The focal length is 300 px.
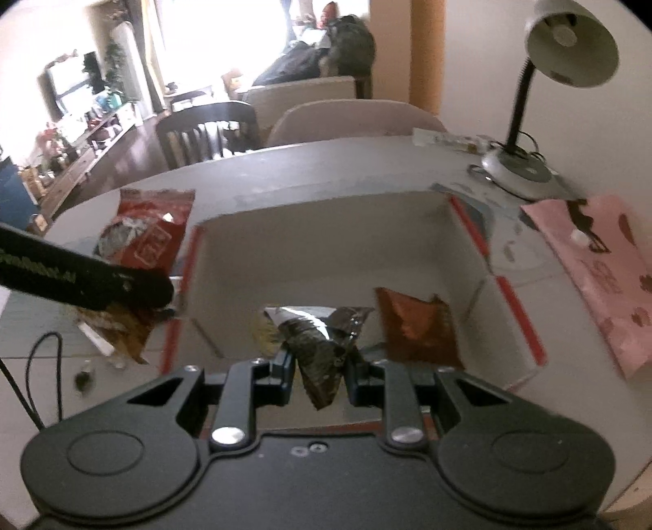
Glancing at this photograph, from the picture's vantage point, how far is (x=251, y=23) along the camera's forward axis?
3.176 m

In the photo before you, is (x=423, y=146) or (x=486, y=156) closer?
(x=486, y=156)

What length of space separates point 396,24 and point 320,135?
1531 mm

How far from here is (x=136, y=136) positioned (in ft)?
10.986

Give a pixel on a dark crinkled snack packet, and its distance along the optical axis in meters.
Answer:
[320, 343], 0.110 meters

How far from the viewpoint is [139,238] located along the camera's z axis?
143 millimetres

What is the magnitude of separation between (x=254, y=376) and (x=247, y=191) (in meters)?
0.485

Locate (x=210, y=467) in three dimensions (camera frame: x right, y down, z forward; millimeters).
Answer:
(-20, 36, 46)

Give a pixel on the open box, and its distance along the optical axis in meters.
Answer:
[326,228], 0.322 meters

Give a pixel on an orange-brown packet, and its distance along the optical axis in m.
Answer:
[416,330], 0.252 m

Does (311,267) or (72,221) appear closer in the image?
(311,267)

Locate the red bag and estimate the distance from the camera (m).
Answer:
(151, 232), 0.144 m

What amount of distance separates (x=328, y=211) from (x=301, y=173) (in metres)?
0.276

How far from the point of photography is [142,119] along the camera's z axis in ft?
11.910

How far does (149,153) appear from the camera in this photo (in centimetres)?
284.9

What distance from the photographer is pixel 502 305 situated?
8.52 inches

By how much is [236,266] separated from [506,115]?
0.836 metres

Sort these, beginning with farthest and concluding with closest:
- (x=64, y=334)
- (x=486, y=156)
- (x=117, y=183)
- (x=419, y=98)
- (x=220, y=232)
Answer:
(x=117, y=183), (x=419, y=98), (x=486, y=156), (x=64, y=334), (x=220, y=232)

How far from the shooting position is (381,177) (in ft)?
1.703

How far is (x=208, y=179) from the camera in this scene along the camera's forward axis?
569mm

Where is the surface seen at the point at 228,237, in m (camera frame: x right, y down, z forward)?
(-0.099, -0.043, 0.316)
